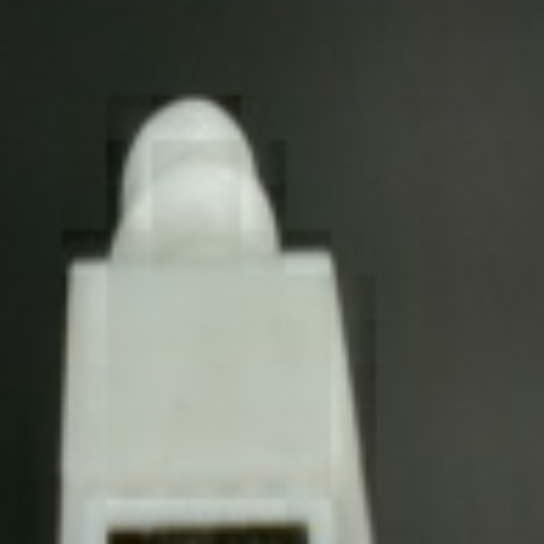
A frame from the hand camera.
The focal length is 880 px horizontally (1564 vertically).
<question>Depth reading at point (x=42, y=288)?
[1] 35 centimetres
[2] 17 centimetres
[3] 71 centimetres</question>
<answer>2</answer>
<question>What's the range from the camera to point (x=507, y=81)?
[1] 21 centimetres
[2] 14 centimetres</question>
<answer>1</answer>
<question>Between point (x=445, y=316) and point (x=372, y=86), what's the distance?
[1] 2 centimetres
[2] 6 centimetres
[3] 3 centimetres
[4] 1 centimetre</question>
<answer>3</answer>
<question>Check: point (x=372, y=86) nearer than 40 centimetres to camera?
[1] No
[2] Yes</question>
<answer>2</answer>
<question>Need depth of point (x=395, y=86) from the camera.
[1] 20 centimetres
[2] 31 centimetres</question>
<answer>1</answer>
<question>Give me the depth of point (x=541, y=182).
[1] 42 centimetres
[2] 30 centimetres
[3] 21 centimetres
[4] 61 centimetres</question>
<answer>3</answer>
